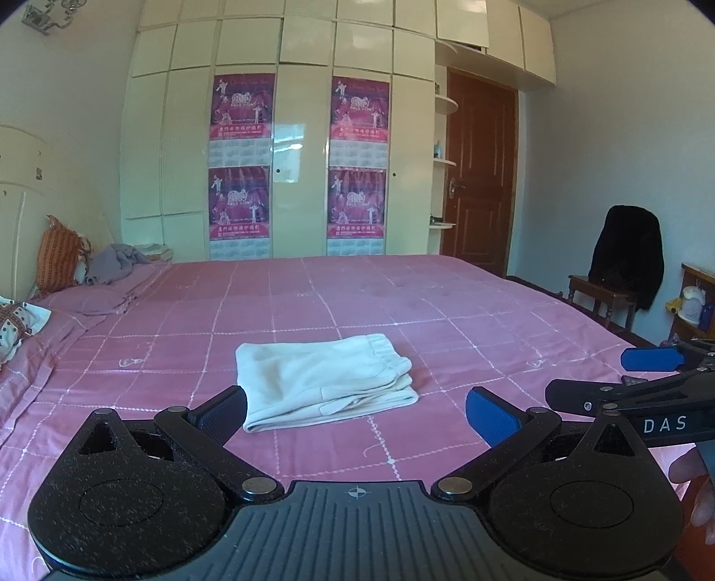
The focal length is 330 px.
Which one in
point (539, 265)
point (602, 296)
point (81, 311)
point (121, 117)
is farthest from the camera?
point (539, 265)

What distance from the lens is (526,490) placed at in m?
0.05

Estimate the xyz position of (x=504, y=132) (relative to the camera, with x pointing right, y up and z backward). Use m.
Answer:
(1.435, 1.757, -2.748)

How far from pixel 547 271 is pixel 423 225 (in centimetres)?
138.2

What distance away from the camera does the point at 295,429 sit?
47.8 centimetres

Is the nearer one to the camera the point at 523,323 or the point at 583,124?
the point at 523,323

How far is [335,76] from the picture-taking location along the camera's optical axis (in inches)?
68.93

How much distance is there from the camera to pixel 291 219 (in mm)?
2041

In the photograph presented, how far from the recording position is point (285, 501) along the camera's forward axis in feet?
0.18

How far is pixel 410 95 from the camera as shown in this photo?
1933 mm

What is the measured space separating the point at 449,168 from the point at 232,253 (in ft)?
6.53

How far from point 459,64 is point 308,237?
2216mm

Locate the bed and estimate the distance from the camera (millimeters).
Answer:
[446, 313], 956 millimeters

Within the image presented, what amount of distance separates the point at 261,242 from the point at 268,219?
156 mm

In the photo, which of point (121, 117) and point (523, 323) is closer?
point (523, 323)

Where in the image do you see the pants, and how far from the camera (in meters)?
(324, 381), 0.582 meters

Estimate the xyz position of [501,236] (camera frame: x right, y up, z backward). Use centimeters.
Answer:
(146.3, 75.4, -316.4)

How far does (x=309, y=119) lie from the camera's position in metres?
1.83

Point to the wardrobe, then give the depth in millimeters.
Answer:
(304, 148), 1895 millimeters

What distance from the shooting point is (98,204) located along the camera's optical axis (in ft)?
4.27
